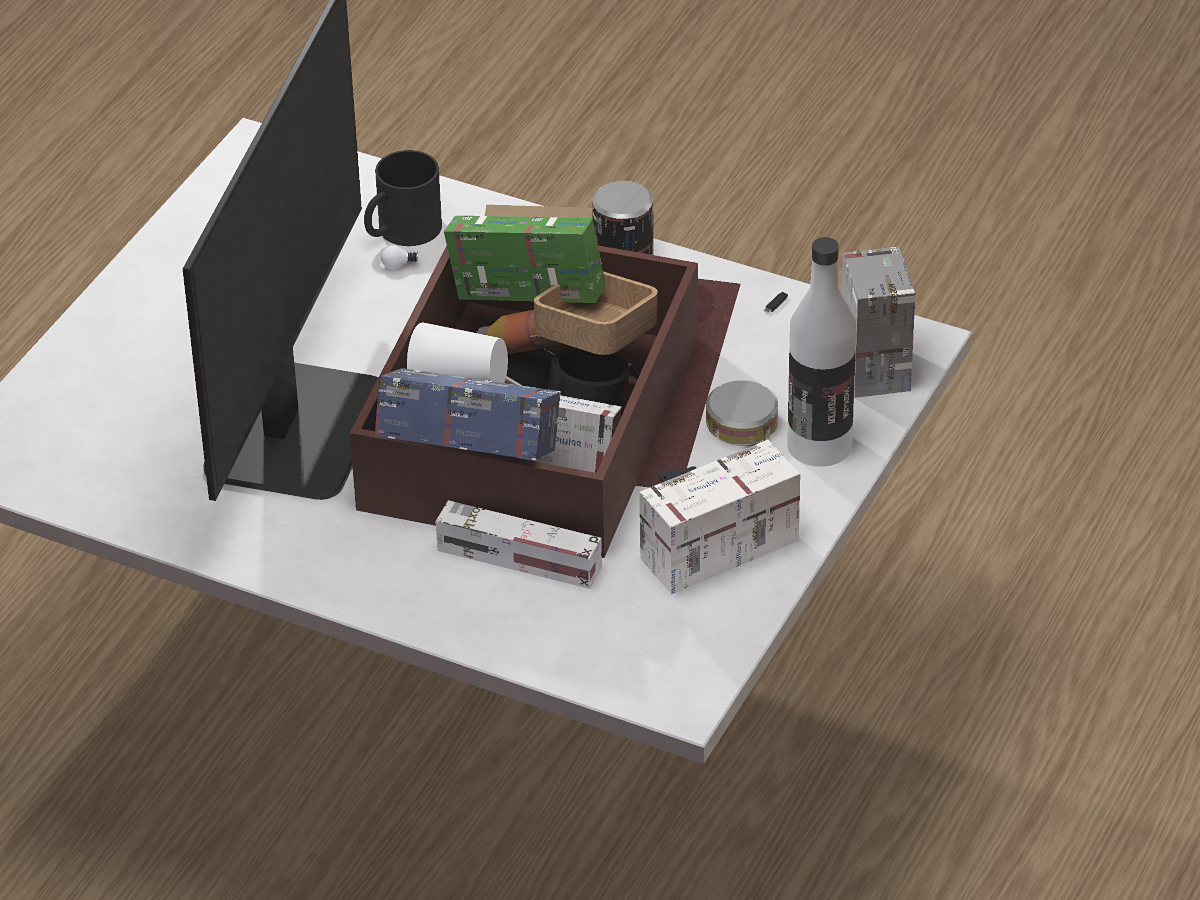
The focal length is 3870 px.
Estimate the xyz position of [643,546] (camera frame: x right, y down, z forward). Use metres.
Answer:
(0.049, 0.109, 4.387)

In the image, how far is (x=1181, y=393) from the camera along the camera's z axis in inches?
219.04

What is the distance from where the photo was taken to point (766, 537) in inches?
172.94

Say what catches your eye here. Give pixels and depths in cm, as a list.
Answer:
- tray (599,319): 457.8 cm

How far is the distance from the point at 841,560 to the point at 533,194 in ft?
3.05

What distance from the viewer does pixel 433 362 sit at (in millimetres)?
4443

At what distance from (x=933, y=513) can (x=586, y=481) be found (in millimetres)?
1150

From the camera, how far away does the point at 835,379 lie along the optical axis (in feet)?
14.55

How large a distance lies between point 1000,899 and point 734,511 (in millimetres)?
797

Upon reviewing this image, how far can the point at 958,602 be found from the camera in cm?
525.1

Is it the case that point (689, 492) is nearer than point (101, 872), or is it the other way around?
point (689, 492)

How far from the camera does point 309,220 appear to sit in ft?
14.70

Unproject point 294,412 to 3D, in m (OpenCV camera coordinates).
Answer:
(-0.362, -0.044, 4.582)

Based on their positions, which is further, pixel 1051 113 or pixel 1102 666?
pixel 1051 113

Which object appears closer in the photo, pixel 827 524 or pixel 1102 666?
pixel 827 524

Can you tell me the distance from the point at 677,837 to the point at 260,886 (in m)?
0.53

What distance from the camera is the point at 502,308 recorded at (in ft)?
15.55

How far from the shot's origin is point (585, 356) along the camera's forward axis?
4.61m
